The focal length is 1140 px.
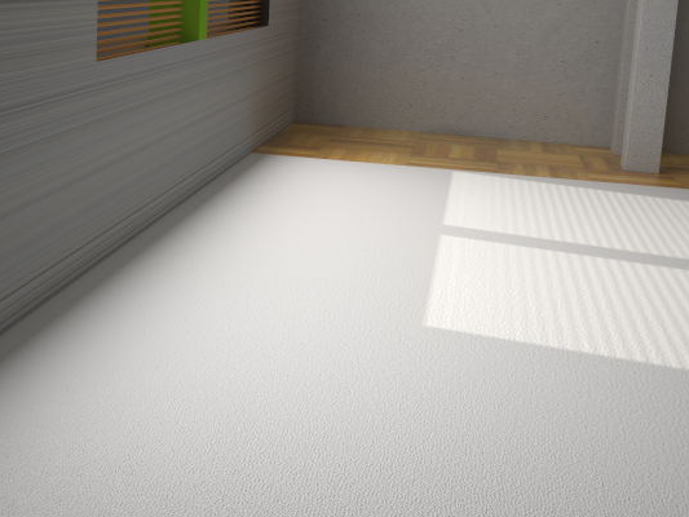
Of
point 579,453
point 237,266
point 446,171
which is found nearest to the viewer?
point 579,453

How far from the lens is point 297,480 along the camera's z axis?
234cm

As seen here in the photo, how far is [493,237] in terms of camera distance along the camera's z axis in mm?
4550

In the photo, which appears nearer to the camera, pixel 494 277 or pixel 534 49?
pixel 494 277

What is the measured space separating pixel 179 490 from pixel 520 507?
0.66 m

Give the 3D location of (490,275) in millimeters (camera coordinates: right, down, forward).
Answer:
(508, 61, 3961)

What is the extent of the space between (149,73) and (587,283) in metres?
1.74

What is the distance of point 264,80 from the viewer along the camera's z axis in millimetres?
6335

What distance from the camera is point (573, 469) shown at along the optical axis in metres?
2.44

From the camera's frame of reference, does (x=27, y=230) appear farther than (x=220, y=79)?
No

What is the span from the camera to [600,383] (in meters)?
2.97

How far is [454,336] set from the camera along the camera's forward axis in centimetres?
328

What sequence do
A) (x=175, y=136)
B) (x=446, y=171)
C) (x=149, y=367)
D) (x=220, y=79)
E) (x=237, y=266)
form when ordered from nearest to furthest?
(x=149, y=367)
(x=237, y=266)
(x=175, y=136)
(x=220, y=79)
(x=446, y=171)

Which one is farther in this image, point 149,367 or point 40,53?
point 40,53

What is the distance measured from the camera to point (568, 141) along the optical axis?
7.31m

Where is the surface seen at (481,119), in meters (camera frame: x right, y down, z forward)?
(0.89, -0.90, 7.34)

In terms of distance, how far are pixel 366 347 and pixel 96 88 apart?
4.03 feet

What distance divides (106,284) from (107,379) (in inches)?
32.2

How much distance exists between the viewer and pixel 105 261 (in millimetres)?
3871

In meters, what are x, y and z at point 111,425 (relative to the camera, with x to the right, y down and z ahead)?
(-0.50, 0.36, 2.57)

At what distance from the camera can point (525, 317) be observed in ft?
11.5

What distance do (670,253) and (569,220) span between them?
2.03 ft

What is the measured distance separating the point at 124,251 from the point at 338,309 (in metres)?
0.92
